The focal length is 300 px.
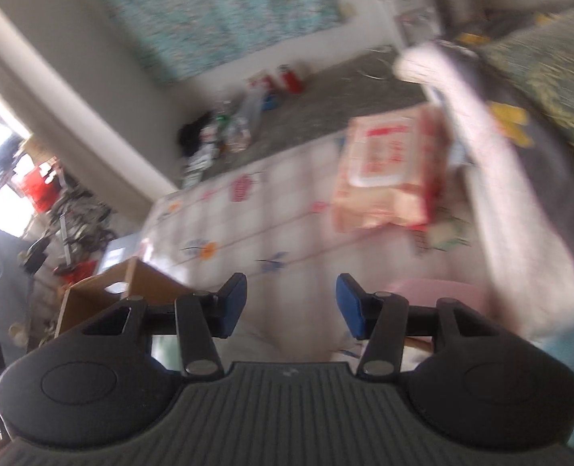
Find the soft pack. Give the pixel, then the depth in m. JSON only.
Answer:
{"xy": [387, 174], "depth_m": 0.347}

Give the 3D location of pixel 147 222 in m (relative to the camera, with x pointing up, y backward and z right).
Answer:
(0.023, -0.762, -0.380)

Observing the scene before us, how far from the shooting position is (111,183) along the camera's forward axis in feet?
5.30

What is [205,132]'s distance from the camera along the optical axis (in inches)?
69.23

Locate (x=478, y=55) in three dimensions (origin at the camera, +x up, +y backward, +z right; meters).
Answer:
(0.248, -0.311, 0.277)

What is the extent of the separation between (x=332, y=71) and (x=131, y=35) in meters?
1.30

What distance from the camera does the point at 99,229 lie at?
72.38 inches

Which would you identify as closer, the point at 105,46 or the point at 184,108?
the point at 105,46

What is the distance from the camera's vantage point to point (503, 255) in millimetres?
225

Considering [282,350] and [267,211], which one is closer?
[282,350]

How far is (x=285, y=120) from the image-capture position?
157.3 centimetres

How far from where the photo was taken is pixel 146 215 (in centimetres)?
180.9

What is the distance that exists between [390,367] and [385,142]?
1.200 ft

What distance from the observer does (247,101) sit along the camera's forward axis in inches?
65.92

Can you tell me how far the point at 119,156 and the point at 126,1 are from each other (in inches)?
38.32

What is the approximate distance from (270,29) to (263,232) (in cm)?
147.9

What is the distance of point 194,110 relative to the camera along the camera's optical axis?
6.237ft

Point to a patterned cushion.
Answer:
(558, 82)

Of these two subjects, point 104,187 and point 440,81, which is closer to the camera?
point 440,81
